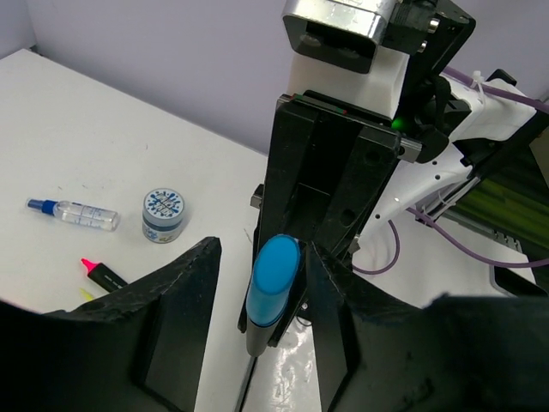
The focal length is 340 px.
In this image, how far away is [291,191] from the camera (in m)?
0.179

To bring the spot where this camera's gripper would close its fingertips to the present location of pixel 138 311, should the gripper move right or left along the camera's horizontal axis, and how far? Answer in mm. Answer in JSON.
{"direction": "left", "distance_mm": 22}

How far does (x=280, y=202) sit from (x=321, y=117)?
50mm

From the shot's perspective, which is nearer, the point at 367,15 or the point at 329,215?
the point at 367,15

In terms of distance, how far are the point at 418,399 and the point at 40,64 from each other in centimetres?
93.1

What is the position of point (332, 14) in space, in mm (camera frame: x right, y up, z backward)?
(23, 76, -131)

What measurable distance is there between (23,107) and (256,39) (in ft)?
1.534

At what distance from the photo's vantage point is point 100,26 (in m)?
0.700

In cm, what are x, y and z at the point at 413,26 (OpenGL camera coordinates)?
(5.6, 7.3, -13.4)

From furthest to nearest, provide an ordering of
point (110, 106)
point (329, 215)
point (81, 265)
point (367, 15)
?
point (110, 106)
point (81, 265)
point (329, 215)
point (367, 15)

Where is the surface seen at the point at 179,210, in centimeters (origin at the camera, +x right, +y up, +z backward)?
(-15.0, -0.3, -53.3)

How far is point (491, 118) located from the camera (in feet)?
1.202

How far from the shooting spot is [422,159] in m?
0.297

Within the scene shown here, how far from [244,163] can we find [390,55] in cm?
59.3

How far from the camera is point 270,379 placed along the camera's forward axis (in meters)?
0.486

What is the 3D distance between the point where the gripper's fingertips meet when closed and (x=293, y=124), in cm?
6.4

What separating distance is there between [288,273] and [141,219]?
51.5cm

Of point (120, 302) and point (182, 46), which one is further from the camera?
point (182, 46)

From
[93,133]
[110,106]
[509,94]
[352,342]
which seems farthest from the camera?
[110,106]

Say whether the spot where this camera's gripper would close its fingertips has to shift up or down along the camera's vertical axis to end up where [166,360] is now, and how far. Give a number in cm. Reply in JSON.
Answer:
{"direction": "down", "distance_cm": 2.0}

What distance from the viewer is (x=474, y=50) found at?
54.9cm

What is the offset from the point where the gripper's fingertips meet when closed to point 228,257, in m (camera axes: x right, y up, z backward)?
(-0.074, -0.068, -0.439)

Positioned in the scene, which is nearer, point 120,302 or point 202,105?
point 120,302

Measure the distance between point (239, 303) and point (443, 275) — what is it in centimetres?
45.1

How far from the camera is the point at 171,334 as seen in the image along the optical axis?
8.4 centimetres

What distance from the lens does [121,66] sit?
2.478 feet

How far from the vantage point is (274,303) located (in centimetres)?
12.7
